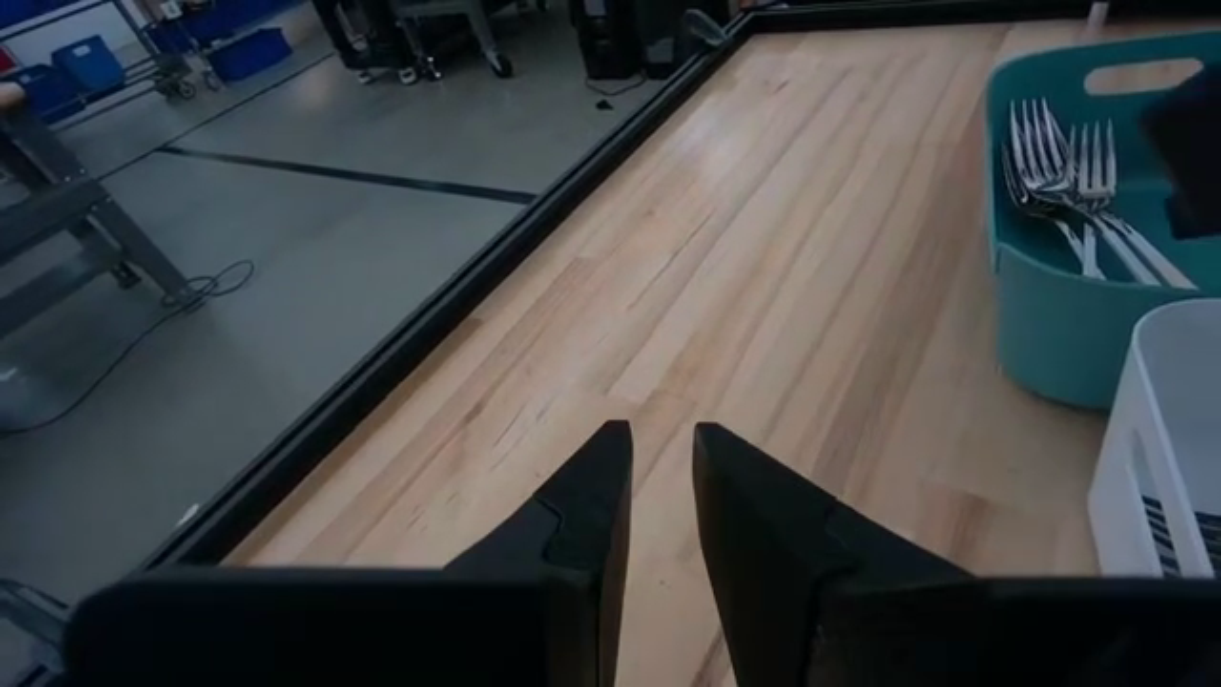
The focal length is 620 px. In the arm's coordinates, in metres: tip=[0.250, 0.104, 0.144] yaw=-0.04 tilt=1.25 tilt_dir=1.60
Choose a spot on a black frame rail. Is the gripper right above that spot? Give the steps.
Black frame rail: at (439, 327)
Going straight down, the gripper lands: below the image
Gap right in the image ≈ -0.157 m
Gap up in the image ≈ 0.252 m
Image right, in the arm's axes = (cos(yaw), sin(yaw)) = (cos(-0.04), sin(-0.04)) = (0.999, -0.040)
Image up, in the arm's axes = (-sin(yaw), cos(yaw)) = (0.040, 0.999)
Move = gap right · image right + gap up · image up = -0.157 · (0.999, -0.040) + 0.252 · (0.040, 0.999) = (-0.147, 0.258) m
Goal = tip + move = (0.250, 0.104) + (-0.147, 0.258) = (0.103, 0.362) m
Length of the move = √((-0.147)² + 0.258²) = 0.297 m
Lined up (within 0.02 m)? 0.297 ≥ 0.02, so no
